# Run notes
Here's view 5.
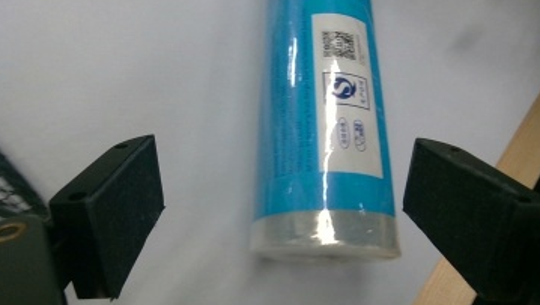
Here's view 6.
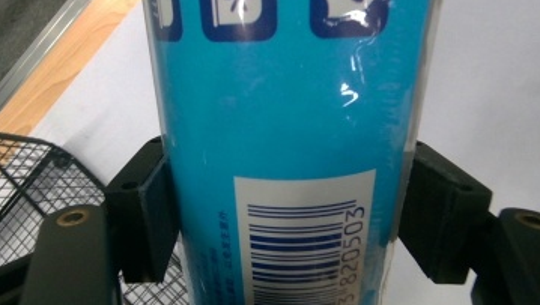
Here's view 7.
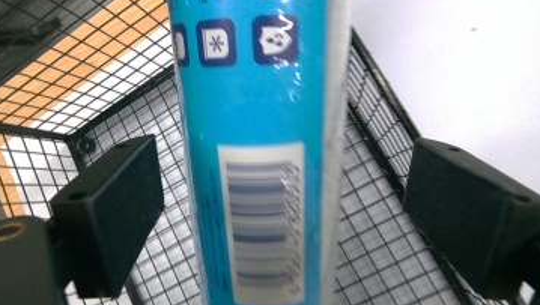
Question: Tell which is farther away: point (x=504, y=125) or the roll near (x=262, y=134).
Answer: point (x=504, y=125)

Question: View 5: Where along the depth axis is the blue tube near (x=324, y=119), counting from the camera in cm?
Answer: 12.8 centimetres

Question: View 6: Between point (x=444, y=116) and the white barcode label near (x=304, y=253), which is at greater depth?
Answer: point (x=444, y=116)

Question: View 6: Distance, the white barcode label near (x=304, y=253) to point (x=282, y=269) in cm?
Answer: 0.7 centimetres

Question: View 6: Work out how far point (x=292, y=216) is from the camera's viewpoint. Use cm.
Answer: 6.7 centimetres

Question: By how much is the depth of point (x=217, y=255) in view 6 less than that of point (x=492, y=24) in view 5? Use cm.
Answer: 16.6 centimetres

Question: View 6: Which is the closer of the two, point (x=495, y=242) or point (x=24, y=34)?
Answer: point (x=495, y=242)

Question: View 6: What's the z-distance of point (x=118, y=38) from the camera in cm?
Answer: 33.2 centimetres

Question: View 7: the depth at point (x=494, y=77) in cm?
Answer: 20.2 centimetres

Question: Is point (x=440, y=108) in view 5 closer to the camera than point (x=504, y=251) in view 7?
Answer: no

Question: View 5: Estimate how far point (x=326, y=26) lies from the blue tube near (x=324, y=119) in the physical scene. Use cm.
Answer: 4.4 centimetres

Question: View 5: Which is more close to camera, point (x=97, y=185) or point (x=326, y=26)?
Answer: point (x=97, y=185)

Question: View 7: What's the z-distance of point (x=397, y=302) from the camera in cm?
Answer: 19.9 centimetres

